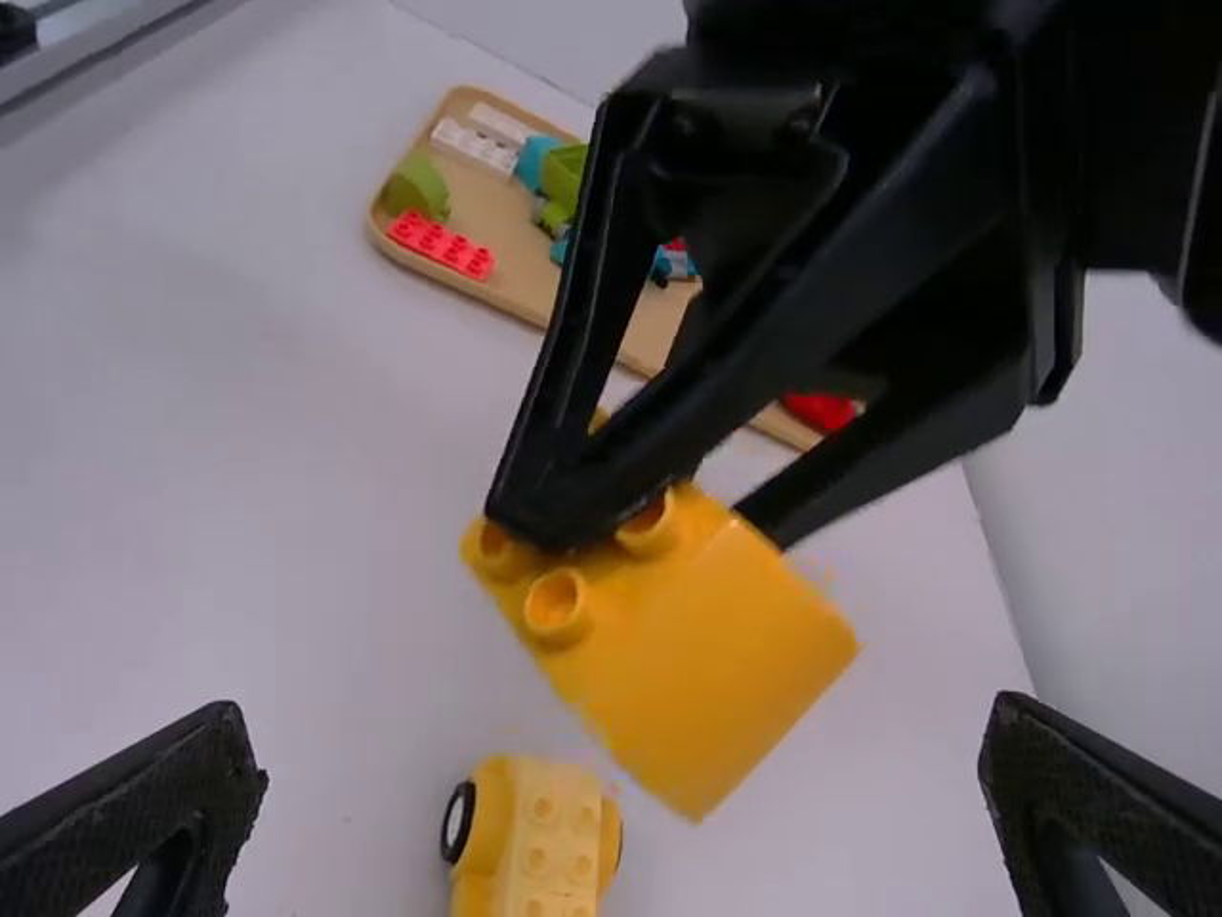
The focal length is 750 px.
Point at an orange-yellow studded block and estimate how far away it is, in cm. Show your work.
Position in the image: (676, 631)
Endpoints: (563, 696), (742, 518)
Size in pixels = √((742 − 563)² + (696 − 518)²) = 252 px
Physical size ≈ 3.1 cm
Distance = focal length × physical size / size in pixels = 750 × 3.1 / 252 = 9.2 cm
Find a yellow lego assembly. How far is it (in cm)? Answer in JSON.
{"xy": [531, 831], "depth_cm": 24.7}
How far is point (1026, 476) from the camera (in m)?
0.596
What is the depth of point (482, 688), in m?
0.312
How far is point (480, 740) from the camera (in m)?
0.298
